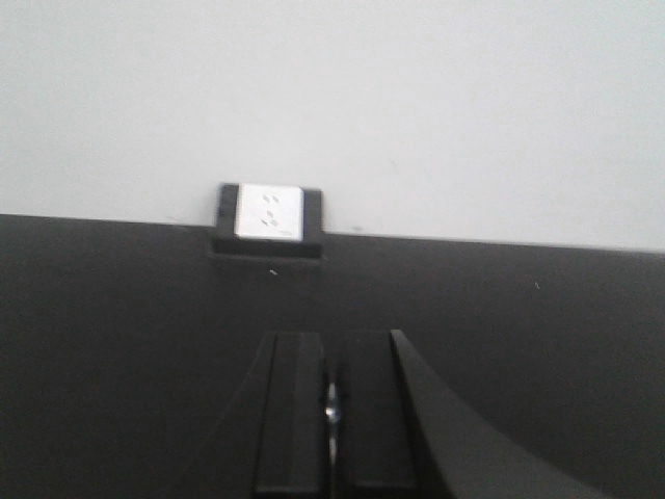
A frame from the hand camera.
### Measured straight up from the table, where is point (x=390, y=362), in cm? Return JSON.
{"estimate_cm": 25.8}

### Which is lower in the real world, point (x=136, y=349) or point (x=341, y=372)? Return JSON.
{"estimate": "point (x=136, y=349)"}

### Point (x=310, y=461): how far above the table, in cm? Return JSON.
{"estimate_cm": 26.0}

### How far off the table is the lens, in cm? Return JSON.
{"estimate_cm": 32.4}

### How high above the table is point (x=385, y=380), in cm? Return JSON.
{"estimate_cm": 25.8}

